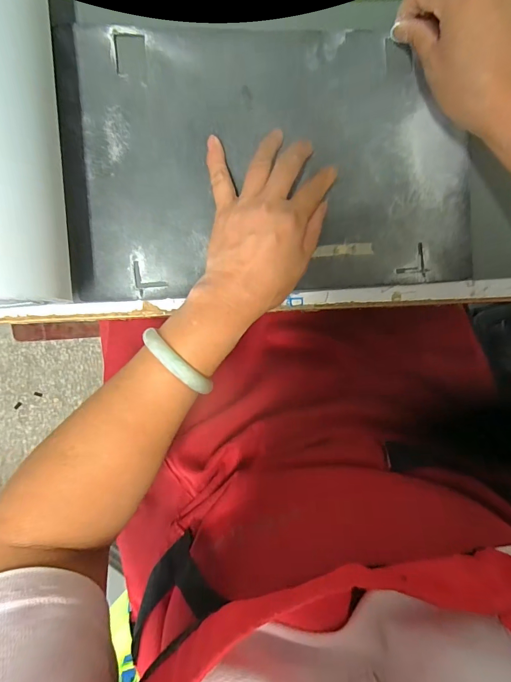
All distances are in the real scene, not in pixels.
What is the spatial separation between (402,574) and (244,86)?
37.8cm

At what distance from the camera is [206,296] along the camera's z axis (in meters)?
0.275

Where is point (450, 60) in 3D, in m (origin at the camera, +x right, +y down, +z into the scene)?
(0.142, -0.204, 0.257)

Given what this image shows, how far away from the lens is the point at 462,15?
0.241m

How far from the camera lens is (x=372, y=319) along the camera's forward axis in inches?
17.64

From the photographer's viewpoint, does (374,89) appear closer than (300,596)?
No

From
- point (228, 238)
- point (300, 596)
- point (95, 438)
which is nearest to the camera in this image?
point (300, 596)

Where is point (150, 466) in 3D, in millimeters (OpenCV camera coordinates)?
(-76, 91, 256)

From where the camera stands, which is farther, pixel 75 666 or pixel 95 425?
pixel 95 425

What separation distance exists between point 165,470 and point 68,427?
122mm

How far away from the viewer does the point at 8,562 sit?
0.688 feet

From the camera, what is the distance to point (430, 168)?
0.320m

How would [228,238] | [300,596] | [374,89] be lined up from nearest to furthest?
1. [300,596]
2. [228,238]
3. [374,89]

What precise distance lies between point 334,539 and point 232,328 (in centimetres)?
17.4

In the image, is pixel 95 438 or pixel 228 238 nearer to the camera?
pixel 95 438

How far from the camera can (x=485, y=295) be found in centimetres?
33.5

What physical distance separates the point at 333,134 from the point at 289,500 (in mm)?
320

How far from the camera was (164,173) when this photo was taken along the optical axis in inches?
12.00

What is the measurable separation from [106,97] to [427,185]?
0.946ft

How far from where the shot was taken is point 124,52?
11.63 inches

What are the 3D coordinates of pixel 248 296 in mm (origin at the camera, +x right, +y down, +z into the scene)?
(-6, -35, 278)

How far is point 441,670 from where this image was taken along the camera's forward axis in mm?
163

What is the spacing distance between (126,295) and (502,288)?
0.350 metres
